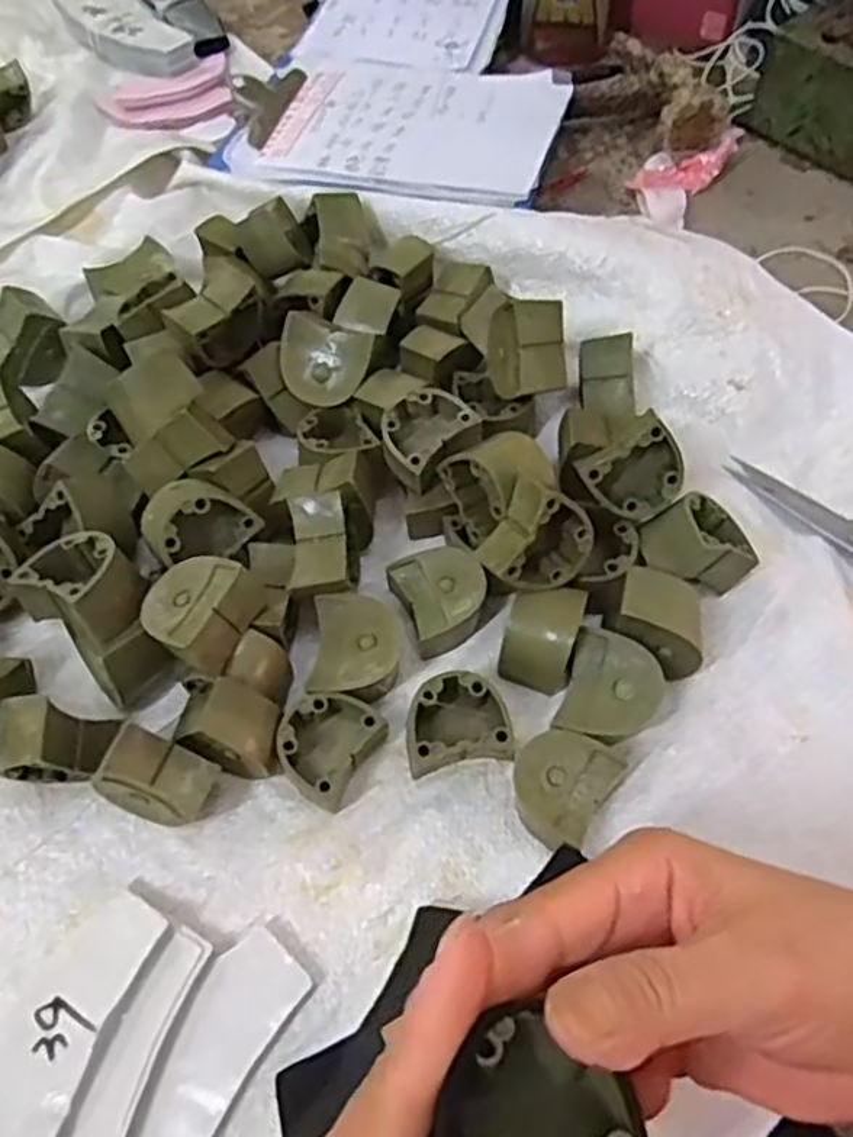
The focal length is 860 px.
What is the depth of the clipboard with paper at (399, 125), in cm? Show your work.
Edges: (235, 137), (550, 148)
Real size ≈ 21.8 cm
Size in pixels = √((550 − 235)² + (148 − 137)²) = 315 px
Distance = focal length × real size / size in pixels = 860 × 21.8 / 315 = 59.5 cm
